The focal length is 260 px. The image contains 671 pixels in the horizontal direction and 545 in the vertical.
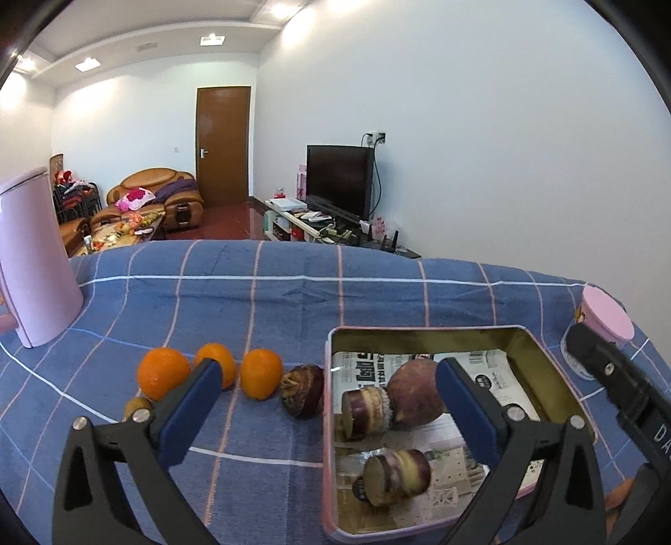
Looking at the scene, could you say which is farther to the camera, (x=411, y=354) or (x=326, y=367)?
(x=411, y=354)

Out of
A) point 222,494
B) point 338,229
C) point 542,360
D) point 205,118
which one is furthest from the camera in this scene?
point 205,118

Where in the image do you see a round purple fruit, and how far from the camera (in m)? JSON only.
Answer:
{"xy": [417, 394], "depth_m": 0.144}

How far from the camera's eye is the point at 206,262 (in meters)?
0.26

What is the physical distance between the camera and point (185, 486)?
0.354 feet

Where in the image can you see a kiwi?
(134, 406)

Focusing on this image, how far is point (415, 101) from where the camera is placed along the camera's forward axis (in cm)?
107.1

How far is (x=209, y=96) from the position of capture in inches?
111.96

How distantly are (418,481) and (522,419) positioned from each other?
7.2 cm

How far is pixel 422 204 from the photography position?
1245 millimetres

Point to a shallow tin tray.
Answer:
[545, 361]

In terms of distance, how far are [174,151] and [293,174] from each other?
2213 millimetres

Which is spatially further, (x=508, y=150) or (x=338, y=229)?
(x=338, y=229)

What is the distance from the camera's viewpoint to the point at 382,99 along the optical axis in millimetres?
1261

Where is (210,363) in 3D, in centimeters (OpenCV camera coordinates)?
(-4.8, 3.1, 9.4)

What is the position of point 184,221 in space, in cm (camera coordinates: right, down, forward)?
(-171.6, -78.6, 266.8)

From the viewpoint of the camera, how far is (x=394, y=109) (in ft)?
3.98

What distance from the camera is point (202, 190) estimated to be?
3500 millimetres

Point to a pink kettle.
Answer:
(34, 260)

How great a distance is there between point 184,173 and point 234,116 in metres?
1.23

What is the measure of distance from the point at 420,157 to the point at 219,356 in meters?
1.36

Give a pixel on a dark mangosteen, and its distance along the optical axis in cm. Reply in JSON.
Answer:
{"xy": [302, 390], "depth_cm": 16.3}
